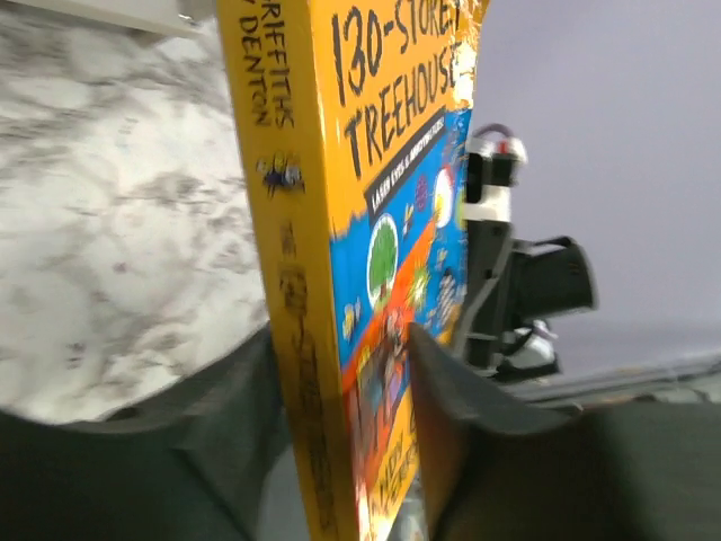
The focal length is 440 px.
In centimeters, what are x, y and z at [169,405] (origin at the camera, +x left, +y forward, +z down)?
(3.5, 7.9, 2.3)

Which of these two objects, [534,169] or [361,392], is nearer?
[361,392]

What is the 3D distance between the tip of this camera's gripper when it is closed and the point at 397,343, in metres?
0.026

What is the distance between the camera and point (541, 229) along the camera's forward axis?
2.438 feet

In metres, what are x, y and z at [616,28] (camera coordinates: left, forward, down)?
(-0.365, 0.632, -0.358)

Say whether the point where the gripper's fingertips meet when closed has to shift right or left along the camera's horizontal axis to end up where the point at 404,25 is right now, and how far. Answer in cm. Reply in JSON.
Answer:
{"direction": "right", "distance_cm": 1.8}

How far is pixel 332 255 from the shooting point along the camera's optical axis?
0.354ft

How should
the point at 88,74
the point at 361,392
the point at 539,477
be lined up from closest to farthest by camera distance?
the point at 539,477
the point at 361,392
the point at 88,74

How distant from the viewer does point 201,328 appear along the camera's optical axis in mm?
455

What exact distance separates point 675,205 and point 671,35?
243 millimetres

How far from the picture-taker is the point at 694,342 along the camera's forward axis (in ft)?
2.385

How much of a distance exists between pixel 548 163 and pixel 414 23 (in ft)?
2.138

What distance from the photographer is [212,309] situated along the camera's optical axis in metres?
0.480

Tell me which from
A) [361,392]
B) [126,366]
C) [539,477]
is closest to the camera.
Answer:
[539,477]

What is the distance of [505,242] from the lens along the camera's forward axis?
292mm

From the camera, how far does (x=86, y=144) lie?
1.219ft

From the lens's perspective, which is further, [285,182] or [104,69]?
[104,69]

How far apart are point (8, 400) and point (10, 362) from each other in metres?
0.024

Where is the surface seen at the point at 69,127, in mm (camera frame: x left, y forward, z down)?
(243, 359, -122)

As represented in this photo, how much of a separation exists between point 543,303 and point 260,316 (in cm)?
35.2

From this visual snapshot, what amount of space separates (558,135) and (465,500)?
0.738m

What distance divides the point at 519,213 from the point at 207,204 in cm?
50.2

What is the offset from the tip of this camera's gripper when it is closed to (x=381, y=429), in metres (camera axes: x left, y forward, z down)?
(-0.013, 0.006, 0.035)

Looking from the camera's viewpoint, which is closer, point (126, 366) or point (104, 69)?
point (126, 366)

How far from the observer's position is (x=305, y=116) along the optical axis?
0.091 m

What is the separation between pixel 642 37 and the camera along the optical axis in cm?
62.6

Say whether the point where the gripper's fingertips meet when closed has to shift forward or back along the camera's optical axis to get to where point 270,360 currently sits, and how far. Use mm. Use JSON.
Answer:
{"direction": "back", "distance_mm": 28}
